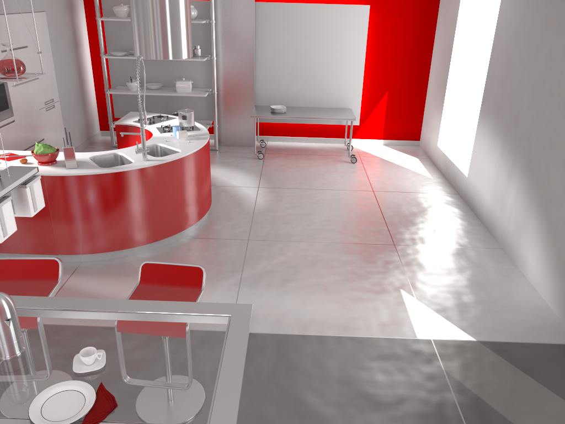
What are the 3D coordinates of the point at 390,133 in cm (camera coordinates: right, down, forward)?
(183, -134, 831)

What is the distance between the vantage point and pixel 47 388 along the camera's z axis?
68.6 inches

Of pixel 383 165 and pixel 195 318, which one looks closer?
pixel 195 318

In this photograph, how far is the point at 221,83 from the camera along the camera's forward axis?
7.68 m

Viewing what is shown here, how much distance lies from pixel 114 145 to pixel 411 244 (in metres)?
5.11

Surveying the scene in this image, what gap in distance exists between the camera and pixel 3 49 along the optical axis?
5.53m

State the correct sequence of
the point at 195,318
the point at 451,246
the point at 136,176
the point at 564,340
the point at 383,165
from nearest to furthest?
the point at 195,318 < the point at 564,340 < the point at 136,176 < the point at 451,246 < the point at 383,165

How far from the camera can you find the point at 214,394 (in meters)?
1.76

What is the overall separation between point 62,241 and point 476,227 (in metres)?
4.28

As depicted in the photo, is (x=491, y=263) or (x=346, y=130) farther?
(x=346, y=130)

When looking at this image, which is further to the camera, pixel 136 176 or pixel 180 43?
pixel 180 43

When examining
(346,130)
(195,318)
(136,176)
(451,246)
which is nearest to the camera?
(195,318)

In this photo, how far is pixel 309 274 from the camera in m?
4.45

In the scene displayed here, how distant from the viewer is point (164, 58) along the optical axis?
5187mm

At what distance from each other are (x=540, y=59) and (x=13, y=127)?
5684 millimetres

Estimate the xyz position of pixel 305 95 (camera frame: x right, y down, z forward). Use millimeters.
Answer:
(365, -1849, 7791)

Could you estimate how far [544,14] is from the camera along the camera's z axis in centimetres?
433

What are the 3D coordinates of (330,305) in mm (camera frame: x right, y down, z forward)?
(391, 766, 4007)

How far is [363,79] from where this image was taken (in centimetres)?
796

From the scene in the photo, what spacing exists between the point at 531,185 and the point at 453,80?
2984 millimetres

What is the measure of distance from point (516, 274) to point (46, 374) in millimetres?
4088

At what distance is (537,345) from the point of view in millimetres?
3607

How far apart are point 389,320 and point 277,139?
5.09m
